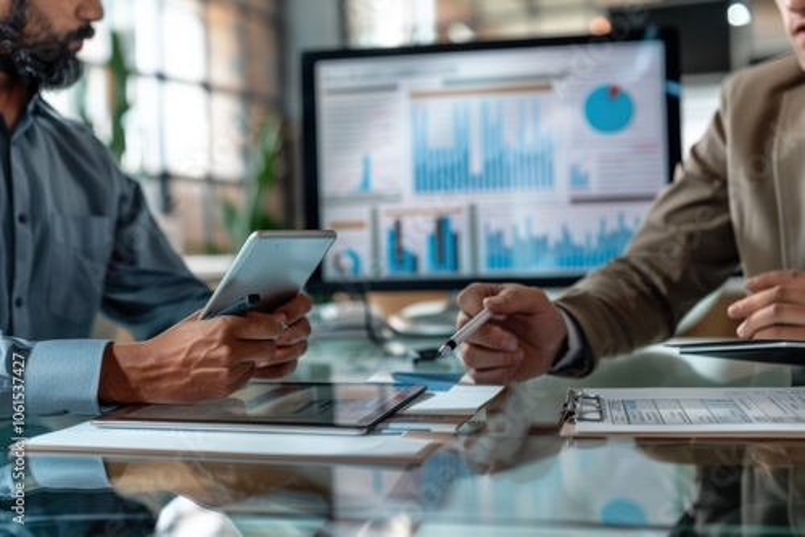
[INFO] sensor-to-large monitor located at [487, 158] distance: 2.42 m
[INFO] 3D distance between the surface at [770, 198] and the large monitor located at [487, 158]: 0.46 m
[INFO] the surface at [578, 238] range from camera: 2.40 m
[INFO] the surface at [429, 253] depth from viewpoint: 2.43 m
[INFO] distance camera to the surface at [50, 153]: 2.28 m
